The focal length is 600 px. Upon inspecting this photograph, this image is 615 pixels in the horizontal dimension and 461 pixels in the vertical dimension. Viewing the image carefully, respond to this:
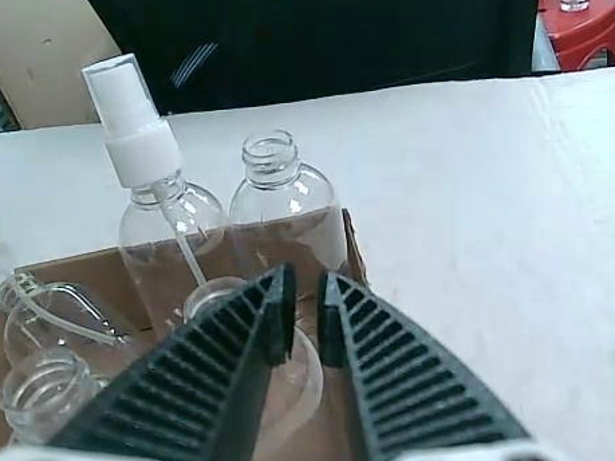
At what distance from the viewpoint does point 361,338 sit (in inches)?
4.51

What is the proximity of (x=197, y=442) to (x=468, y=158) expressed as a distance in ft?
1.135

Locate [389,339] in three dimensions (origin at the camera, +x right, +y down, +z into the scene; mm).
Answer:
(15, 20, 113)

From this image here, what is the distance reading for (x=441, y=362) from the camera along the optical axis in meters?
0.105

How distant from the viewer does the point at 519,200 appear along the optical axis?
0.361 metres

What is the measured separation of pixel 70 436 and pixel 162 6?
2.045ft

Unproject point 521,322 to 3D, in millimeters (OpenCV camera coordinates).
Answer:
(103, 44, 291)

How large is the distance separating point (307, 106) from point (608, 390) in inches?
12.69

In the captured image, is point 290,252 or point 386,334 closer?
point 386,334

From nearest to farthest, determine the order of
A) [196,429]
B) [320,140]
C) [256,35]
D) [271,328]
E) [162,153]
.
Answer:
[196,429]
[271,328]
[162,153]
[320,140]
[256,35]

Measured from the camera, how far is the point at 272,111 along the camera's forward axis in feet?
1.643

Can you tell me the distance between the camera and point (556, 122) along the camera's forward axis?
41.9 centimetres

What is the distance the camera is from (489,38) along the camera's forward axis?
660mm

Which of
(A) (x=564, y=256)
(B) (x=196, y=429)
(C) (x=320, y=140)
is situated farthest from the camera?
(C) (x=320, y=140)

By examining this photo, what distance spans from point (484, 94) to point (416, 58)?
0.769 feet

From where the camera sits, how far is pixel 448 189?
0.380m

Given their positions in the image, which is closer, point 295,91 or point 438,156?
point 438,156

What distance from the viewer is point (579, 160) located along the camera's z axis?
382mm

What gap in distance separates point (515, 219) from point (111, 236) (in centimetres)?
25.4

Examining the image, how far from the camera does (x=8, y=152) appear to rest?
524 millimetres

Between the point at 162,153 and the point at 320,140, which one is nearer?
the point at 162,153

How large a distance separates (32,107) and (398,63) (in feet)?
3.830

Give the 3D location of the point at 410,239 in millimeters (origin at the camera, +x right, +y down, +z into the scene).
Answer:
(60, 5, 349)
